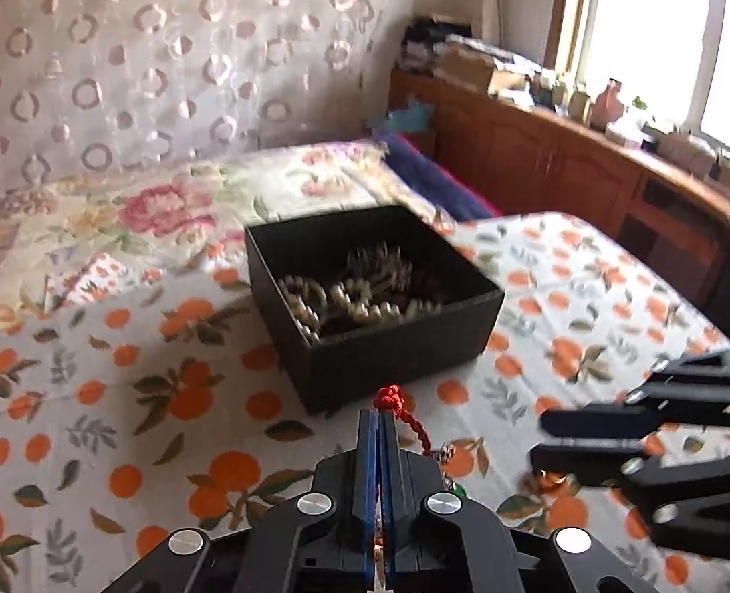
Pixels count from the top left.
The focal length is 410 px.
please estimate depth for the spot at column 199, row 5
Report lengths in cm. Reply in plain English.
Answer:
The camera sees the spot at column 199, row 5 at a depth of 143.7 cm.
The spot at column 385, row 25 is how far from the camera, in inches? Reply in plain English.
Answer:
The distance between the lens and the spot at column 385, row 25 is 74.8 in.
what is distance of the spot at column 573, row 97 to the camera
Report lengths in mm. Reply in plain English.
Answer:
From the lens, the spot at column 573, row 97 is about 1506 mm away.
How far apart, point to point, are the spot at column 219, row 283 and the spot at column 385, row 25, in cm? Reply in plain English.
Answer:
The distance from the spot at column 219, row 283 to the spot at column 385, row 25 is 217.9 cm.
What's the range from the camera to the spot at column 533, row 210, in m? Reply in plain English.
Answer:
From where the picture was taken, the spot at column 533, row 210 is about 1.562 m away.
